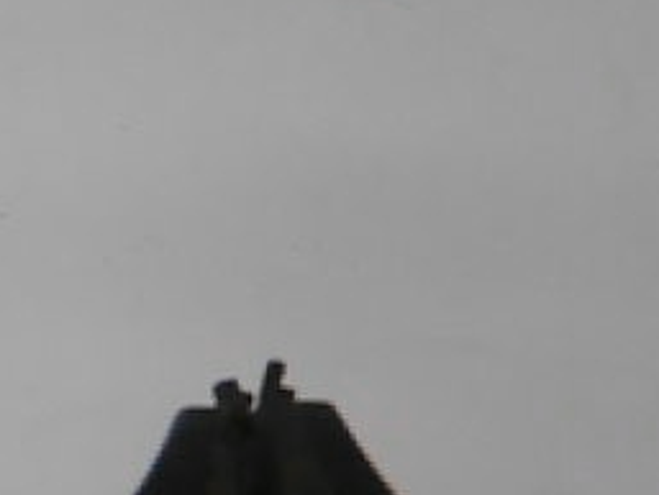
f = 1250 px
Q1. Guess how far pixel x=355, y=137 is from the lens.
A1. It's 15.9 in away.

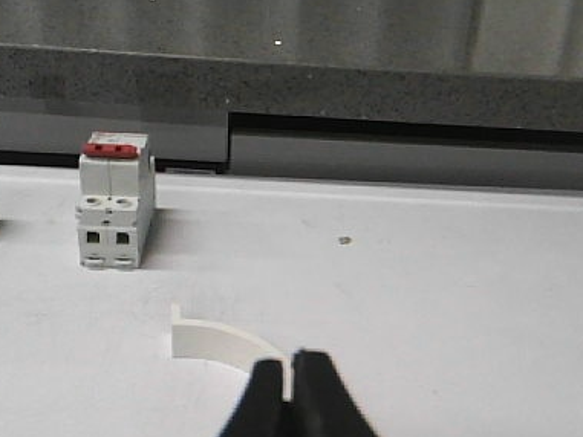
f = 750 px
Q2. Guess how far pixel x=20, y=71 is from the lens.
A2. It's 21.1 in away.

